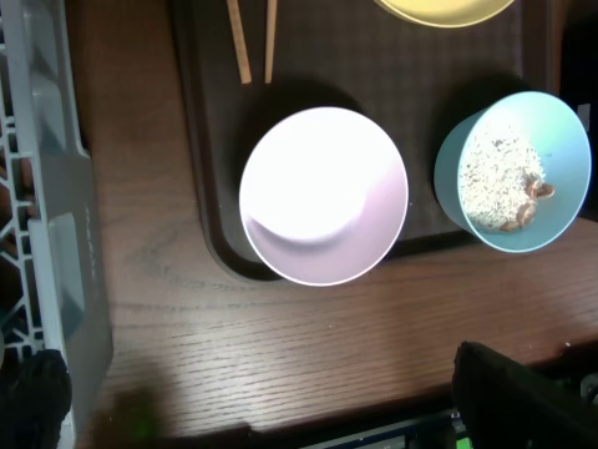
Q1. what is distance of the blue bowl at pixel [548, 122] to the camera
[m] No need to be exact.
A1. 0.32 meters

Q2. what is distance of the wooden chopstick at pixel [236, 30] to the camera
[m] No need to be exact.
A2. 0.29 meters

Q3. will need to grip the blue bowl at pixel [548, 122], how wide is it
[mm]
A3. 119 millimeters

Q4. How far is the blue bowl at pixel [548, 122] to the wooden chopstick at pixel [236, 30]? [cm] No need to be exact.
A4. 25 centimeters

